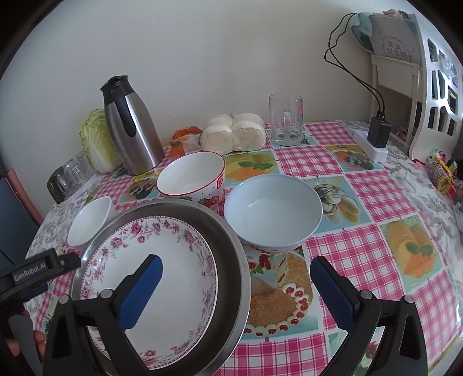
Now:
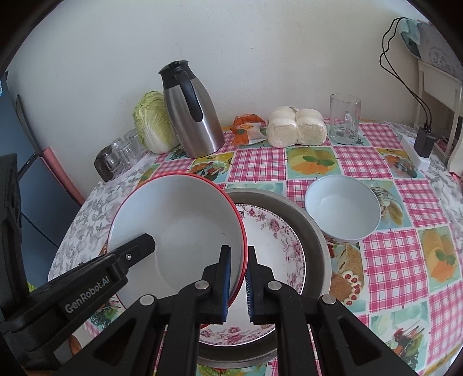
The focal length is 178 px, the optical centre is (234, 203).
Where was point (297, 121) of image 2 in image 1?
[232, 127]
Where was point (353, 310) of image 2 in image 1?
[299, 330]
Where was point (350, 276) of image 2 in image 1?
[293, 290]
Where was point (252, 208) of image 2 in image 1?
[166, 220]
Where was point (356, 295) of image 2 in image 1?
[304, 311]
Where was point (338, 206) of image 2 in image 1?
[271, 209]
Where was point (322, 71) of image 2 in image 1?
[265, 75]
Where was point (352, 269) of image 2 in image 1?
[295, 281]
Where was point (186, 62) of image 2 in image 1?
[125, 77]
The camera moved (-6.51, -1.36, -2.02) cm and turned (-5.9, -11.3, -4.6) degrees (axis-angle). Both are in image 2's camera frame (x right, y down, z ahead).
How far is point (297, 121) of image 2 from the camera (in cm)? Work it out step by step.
In image 1: (232, 127)
Lens distortion: too large to triangulate
Estimated depth ~ 36.5 cm
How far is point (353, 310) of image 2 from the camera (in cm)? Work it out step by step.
In image 1: (299, 330)
Lens distortion: too large to triangulate
Estimated depth ~ 15.9 cm
